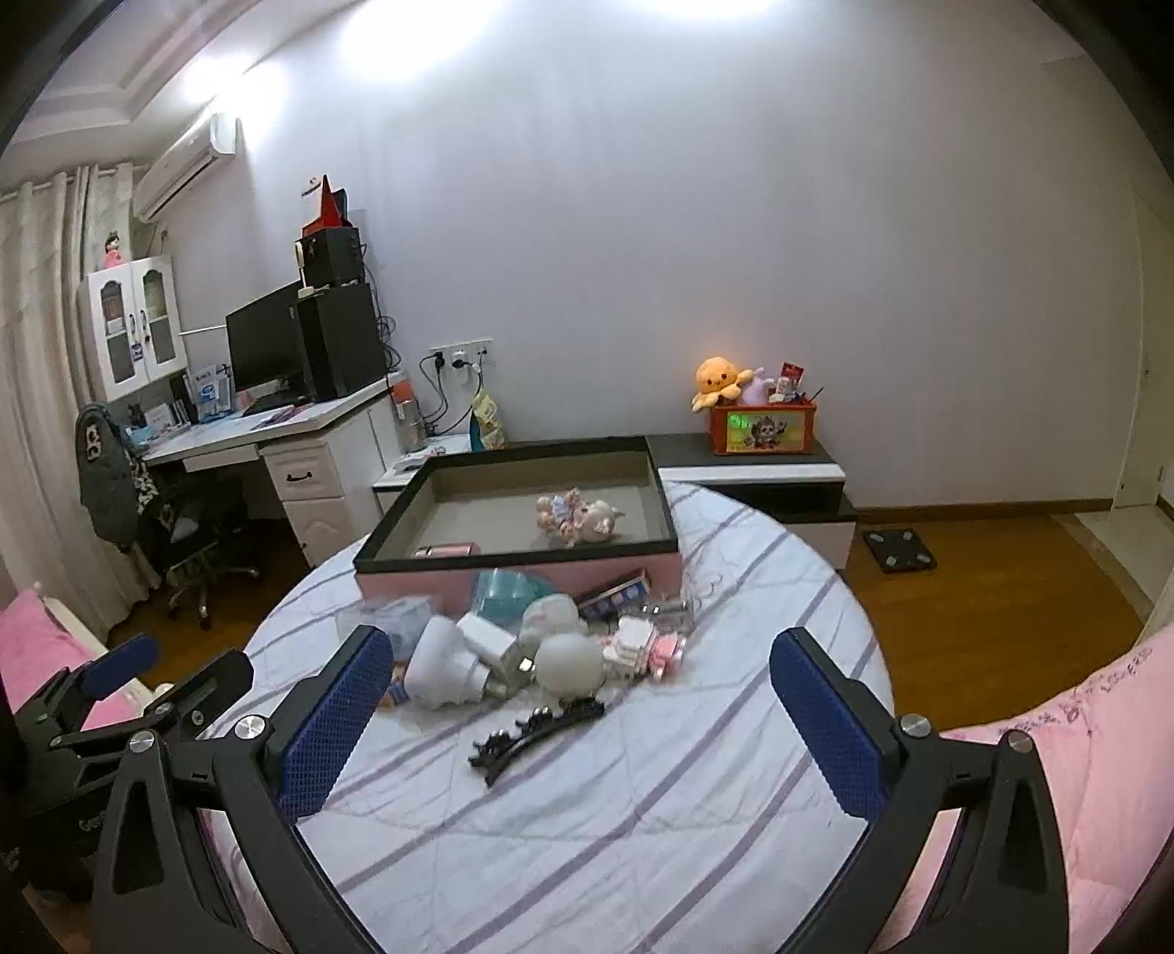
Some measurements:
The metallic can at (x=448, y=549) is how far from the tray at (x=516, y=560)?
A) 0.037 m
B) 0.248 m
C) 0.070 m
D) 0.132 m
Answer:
C
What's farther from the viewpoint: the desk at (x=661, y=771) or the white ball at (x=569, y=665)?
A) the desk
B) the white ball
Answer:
B
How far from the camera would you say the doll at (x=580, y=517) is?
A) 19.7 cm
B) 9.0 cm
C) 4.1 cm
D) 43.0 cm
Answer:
D
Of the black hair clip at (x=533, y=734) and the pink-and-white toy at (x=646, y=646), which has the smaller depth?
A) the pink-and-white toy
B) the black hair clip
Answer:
B
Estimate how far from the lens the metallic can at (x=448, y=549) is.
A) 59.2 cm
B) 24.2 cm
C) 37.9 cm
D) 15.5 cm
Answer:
C
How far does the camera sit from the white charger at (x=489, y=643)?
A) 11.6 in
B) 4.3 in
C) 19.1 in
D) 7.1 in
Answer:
A
